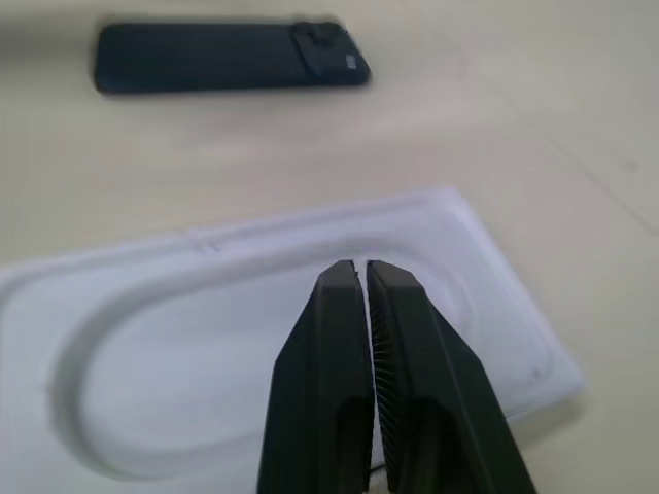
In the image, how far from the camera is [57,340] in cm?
11.4

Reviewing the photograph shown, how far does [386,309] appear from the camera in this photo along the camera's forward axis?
0.236 feet

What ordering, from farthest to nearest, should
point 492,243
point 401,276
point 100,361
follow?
point 492,243
point 100,361
point 401,276

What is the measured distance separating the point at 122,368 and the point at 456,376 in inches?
3.80

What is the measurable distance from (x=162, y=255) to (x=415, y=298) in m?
0.09

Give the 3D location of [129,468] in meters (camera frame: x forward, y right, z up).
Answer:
(0.100, -0.049, -0.055)

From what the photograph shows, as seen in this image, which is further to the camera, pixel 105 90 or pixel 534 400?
pixel 105 90

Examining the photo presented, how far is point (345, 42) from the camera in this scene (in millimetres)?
262

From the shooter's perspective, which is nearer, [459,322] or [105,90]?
[459,322]

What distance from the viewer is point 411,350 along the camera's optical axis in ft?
0.21

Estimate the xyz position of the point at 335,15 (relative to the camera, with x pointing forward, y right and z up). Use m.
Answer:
(0.302, 0.008, 0.173)

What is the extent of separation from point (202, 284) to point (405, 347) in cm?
8.6

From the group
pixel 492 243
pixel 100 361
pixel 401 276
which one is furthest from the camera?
pixel 492 243

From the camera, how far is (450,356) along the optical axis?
6.5cm

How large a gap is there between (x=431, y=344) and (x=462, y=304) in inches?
3.46

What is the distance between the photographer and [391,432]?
6.3cm

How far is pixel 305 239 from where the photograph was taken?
0.15 metres

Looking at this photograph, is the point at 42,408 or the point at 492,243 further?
the point at 492,243

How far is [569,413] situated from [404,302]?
0.10 metres

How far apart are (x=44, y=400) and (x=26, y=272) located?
0.138 ft

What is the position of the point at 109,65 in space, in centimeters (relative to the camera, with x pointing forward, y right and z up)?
(21.6, -11.5, 9.8)

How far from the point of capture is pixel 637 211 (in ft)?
0.67

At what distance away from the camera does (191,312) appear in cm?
12.8
